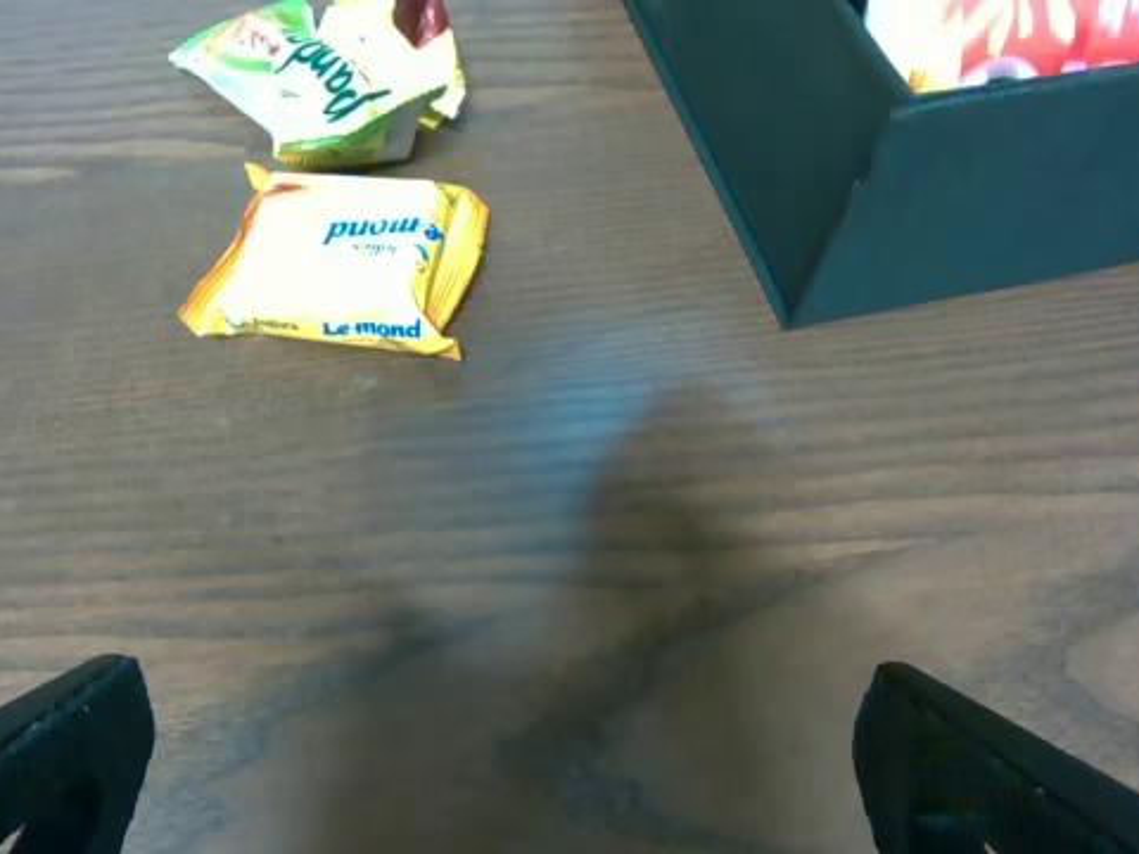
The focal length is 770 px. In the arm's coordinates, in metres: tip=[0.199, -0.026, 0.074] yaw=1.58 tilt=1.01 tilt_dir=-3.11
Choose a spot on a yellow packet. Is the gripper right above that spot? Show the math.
Yellow packet: at (345, 264)
Spot straight below the gripper: (504, 785)
Gap right in the picture ≈ -0.045 m
Gap up in the picture ≈ 0.131 m
Picture right, in the arm's axes = (cos(yaw), sin(yaw)) = (cos(1.58), sin(1.58)) = (-0.009, 1.000)
Picture up, in the arm's axes = (-sin(yaw), cos(yaw)) = (-1.000, -0.009)
Move = gap right × picture right + gap up × picture up = -0.045 × (-0.009, 1.000) + 0.131 × (-1.000, -0.009) = (-0.131, -0.046) m
New position = tip + move = (0.199, -0.026) + (-0.131, -0.046) = (0.068, -0.072) m
Length of the move = √((-0.131)² + (-0.046)²) = 0.139 m
Lined up (within 0.02 m)? 0.139 ≥ 0.02, so no
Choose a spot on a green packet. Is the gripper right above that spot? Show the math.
Green packet: at (331, 84)
Spot straight below the gripper: (504, 785)
Gap right in the picture ≈ -0.053 m
Gap up in the picture ≈ 0.193 m
Picture right, in the arm's axes = (cos(yaw), sin(yaw)) = (cos(1.58), sin(1.58)) = (-0.009, 1.000)
Picture up, in the arm's axes = (-sin(yaw), cos(yaw)) = (-1.000, -0.009)
Move = gap right × picture right + gap up × picture up = -0.053 × (-0.009, 1.000) + 0.193 × (-1.000, -0.009) = (-0.193, -0.055) m
New position = tip + move = (0.199, -0.026) + (-0.193, -0.055) = (0.006, -0.081) m
Length of the move = √((-0.193)² + (-0.055)²) = 0.201 m
Lined up (within 0.02 m)? 0.201 ≥ 0.02, so no
